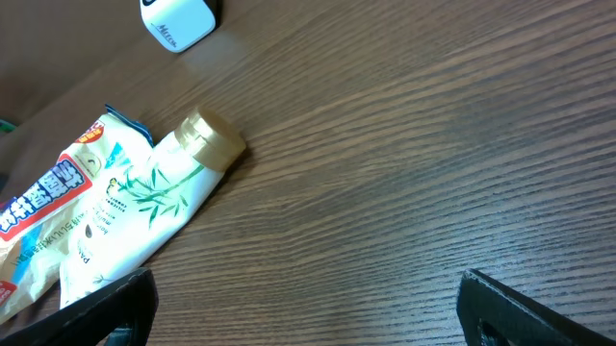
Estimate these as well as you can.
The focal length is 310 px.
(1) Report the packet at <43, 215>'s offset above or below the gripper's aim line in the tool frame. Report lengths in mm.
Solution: It's 87mm down.
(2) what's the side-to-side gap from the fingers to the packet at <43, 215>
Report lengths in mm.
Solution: That's 246mm left.
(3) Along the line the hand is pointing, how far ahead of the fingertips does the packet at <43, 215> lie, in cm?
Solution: 17.2cm forward.
